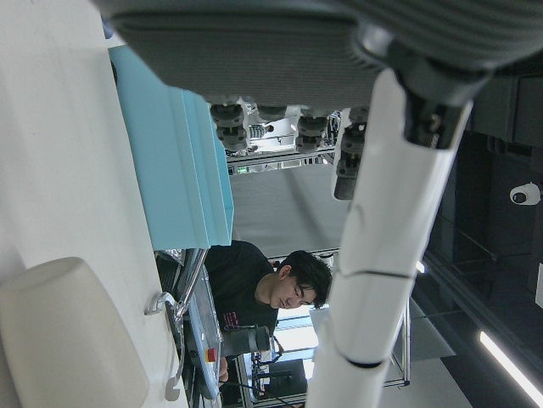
Operator: what depth is the surface at (518, 57) at
Give it in centimetres. Reply in plain English.
Robot: Looks like 6.6 cm.
Operator: farther from camera: the surface at (198, 286) or the surface at (361, 20)? Reply in plain English.
Robot: The surface at (198, 286), by depth.
Operator: How much more remote from the camera is the surface at (258, 291) than the surface at (405, 174) in centimetres? Reply in plain English.
Robot: Roughly 149.8 cm.
Operator: Is it the surface at (456, 52) or the surface at (103, 213) that's farther from the camera? Reply in plain English.
Robot: The more distant is the surface at (103, 213).
